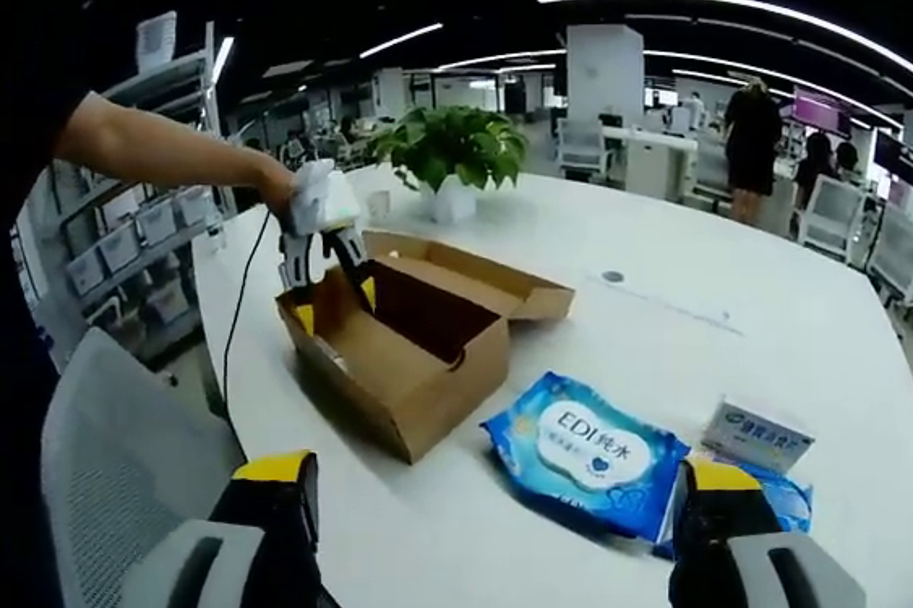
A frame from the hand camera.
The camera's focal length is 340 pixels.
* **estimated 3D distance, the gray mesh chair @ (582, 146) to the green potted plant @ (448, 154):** 282 centimetres
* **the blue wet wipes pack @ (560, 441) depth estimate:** 28 centimetres
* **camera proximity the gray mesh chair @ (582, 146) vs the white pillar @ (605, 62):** the gray mesh chair
